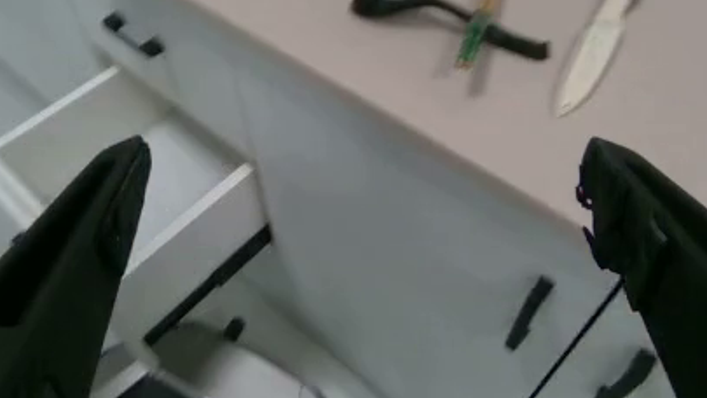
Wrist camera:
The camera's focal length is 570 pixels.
the surface at x=53, y=28–the surface at x=4, y=130 distance: 61.3 cm
the surface at x=468, y=217–the surface at x=386, y=177 distance: 8.3 cm
the surface at x=442, y=65–the surface at x=217, y=215 distance: 40.0 cm
farther object (the surface at x=442, y=65 | the surface at x=53, y=28): the surface at x=53, y=28
the surface at x=217, y=215 depth: 73.1 cm
the surface at x=386, y=177 depth (from camera): 49.2 cm
